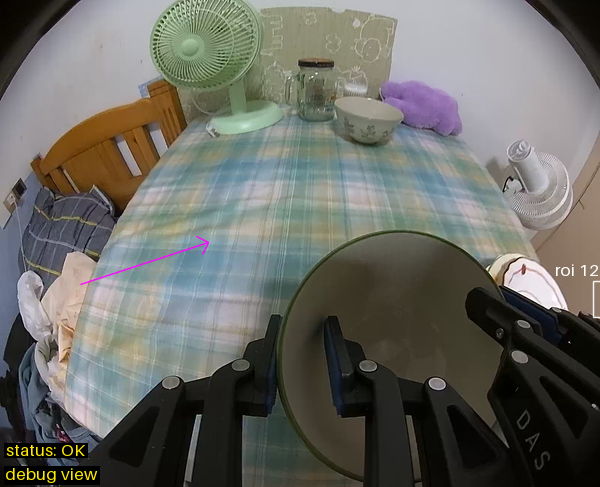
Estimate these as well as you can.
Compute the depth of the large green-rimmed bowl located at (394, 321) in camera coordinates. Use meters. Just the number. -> 0.141
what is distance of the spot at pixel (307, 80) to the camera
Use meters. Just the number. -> 0.347
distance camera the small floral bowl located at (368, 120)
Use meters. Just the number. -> 0.300
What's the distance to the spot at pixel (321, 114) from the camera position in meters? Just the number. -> 0.410
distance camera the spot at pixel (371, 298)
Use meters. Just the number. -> 0.135
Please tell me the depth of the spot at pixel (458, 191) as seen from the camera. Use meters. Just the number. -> 0.312
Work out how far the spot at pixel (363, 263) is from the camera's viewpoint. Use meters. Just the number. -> 0.123
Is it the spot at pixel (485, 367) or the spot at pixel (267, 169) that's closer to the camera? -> spot at pixel (485, 367)
